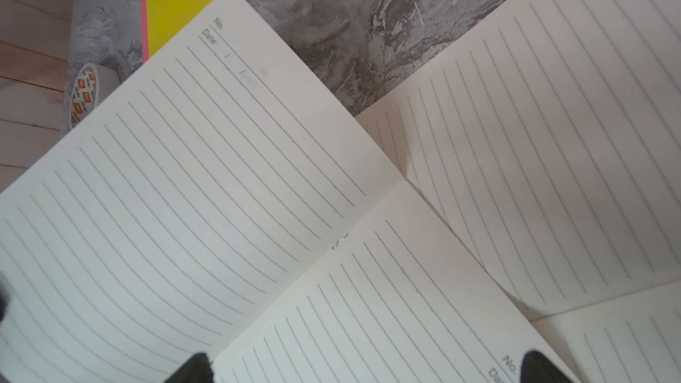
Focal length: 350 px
If this photo were cropped to just its left half, would most of the ruled page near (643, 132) survive the crop?
[A] yes
[B] no
B
If the gripper swept sideways toward the notebook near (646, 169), which of its sides, left or right, would the gripper reach last, as seen from the camera?
[A] right
[B] left
A
To get the ruled page closer to the gripper, should someone slide it right or left in the camera image?
[A] right
[B] left
B
If someone blew on the notebook from the side facing away from the middle of the photo, which way would it drift in the image, left or right?
[A] right
[B] left
B
